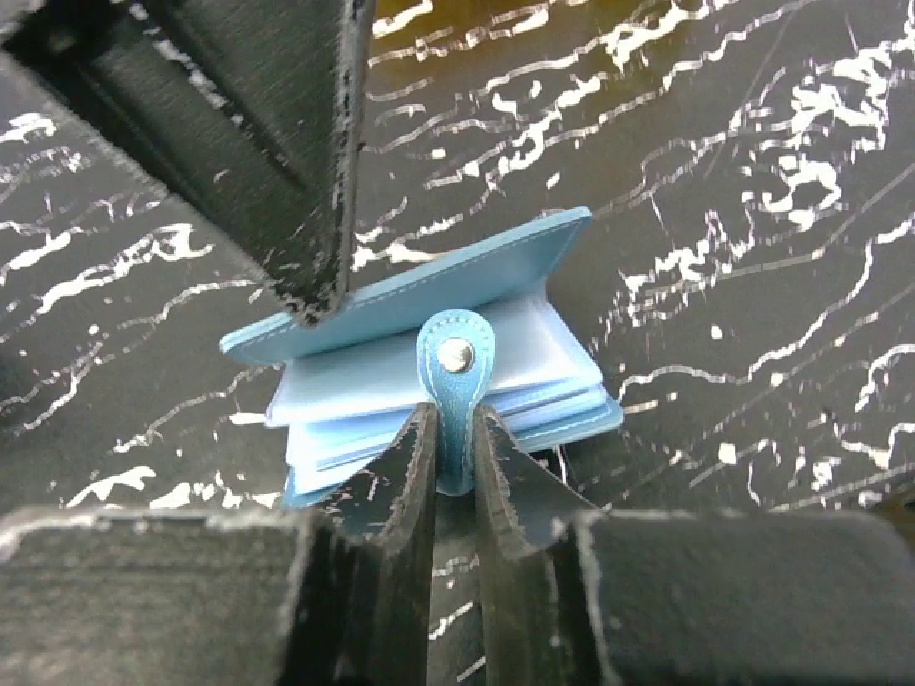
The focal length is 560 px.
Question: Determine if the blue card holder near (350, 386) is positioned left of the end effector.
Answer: yes

